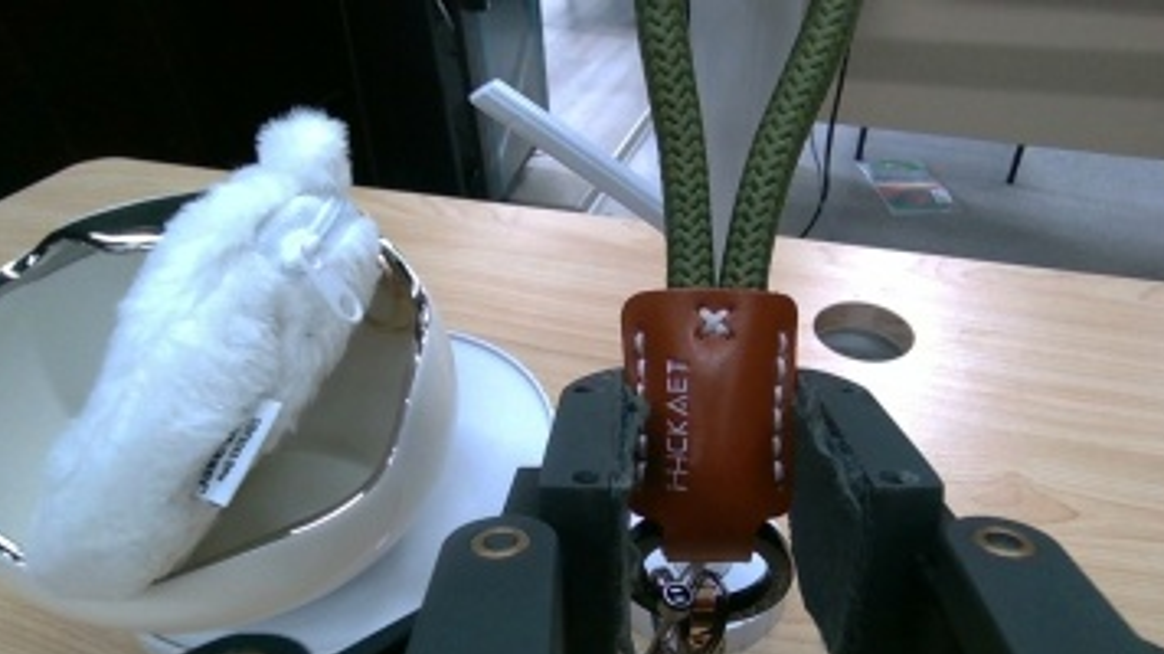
For someone standing across from the camera and looking straight back at it, is the white plush toy to the left or right of the orange tag at pixel column 707, row 335? Answer: Right
Does the orange tag at pixel column 707, row 335 fail to be farther from the lens than the white plush toy? Answer: Yes
Approaching the orange tag at pixel column 707, row 335 to sweep it apart from the white plush toy: come at it from the right or left, in camera terms? Answer: Left
